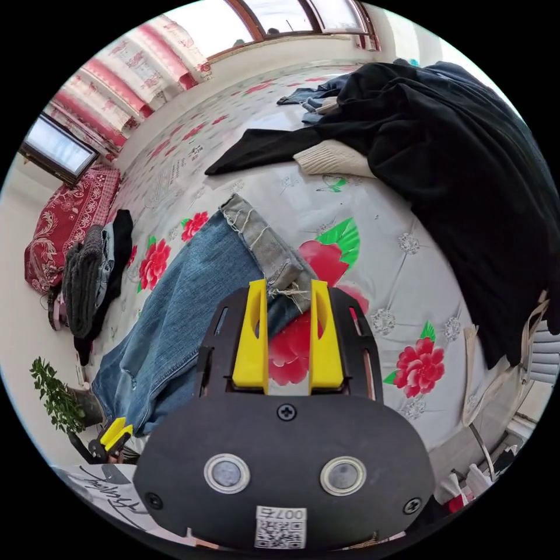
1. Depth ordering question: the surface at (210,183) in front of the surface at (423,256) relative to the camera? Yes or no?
No
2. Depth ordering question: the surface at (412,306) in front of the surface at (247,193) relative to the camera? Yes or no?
Yes
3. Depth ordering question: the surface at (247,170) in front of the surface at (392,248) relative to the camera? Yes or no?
No
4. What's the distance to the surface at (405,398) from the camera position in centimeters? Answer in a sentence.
In camera coordinates, the surface at (405,398) has a depth of 19.9 centimeters.
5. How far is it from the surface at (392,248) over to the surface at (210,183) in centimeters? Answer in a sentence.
The real-world distance between the surface at (392,248) and the surface at (210,183) is approximately 57.3 centimeters.
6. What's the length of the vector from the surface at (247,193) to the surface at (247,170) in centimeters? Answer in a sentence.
The distance of the surface at (247,193) from the surface at (247,170) is about 11.0 centimeters.
